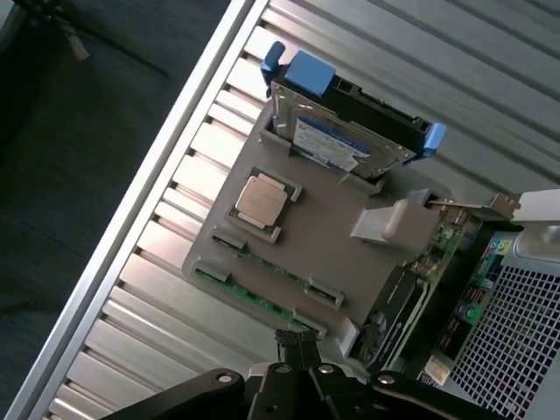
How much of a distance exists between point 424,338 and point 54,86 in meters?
1.46

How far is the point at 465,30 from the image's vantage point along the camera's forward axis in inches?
14.64

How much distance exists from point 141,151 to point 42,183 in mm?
380

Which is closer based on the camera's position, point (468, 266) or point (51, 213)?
point (468, 266)

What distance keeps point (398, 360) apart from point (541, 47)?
14.61 inches

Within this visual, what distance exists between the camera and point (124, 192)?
1.23m

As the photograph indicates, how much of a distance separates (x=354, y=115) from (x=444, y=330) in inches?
9.85

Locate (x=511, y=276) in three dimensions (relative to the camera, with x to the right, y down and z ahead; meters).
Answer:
(0.198, 0.054, 0.290)

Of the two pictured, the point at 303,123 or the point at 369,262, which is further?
the point at 369,262

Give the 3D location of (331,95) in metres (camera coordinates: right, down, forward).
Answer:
(0.032, -0.073, 0.211)

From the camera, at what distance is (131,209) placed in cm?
36.9

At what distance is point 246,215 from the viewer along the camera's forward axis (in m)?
0.35

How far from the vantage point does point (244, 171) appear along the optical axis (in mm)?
360

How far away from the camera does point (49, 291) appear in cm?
121.0

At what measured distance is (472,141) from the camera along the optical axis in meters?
0.37

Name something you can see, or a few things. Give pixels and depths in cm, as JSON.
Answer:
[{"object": "upright expansion card", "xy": [411, 297], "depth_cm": 28.1}, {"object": "square silver processor", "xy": [261, 199], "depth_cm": 34.5}, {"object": "silver-and-blue hard drive", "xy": [336, 144], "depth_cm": 26.5}]

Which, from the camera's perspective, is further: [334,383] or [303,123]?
[303,123]

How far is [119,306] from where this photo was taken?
0.37 meters
